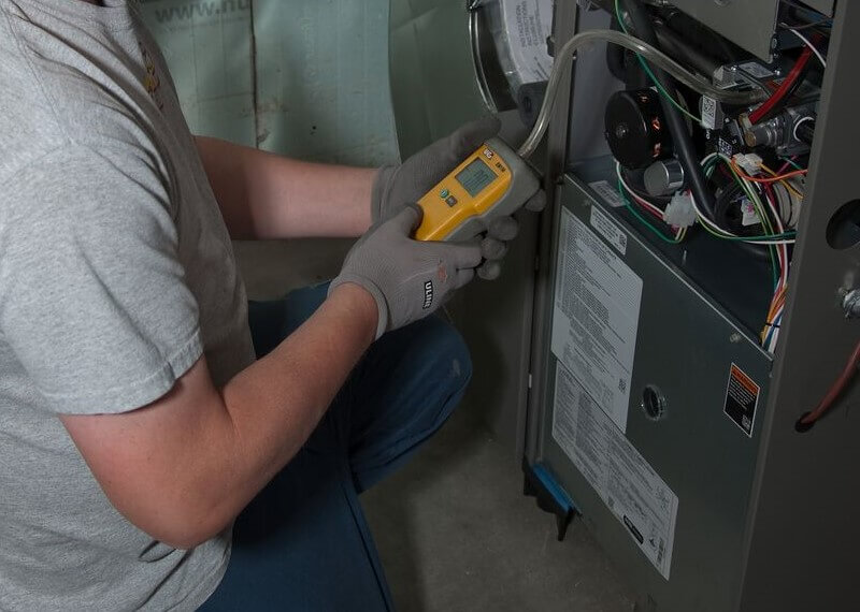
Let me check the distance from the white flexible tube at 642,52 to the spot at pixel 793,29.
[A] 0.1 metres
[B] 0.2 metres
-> [B] 0.2 metres
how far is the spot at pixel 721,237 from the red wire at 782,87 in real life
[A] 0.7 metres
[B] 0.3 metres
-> [B] 0.3 metres
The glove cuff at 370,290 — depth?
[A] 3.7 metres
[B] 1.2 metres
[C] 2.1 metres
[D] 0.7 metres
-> [C] 2.1 metres
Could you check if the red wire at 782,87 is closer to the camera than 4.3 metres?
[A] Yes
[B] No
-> [A] Yes
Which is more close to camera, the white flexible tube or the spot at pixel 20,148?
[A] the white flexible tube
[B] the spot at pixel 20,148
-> [B] the spot at pixel 20,148
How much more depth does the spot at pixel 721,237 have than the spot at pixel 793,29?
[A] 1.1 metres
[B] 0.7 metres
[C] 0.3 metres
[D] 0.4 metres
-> [C] 0.3 metres
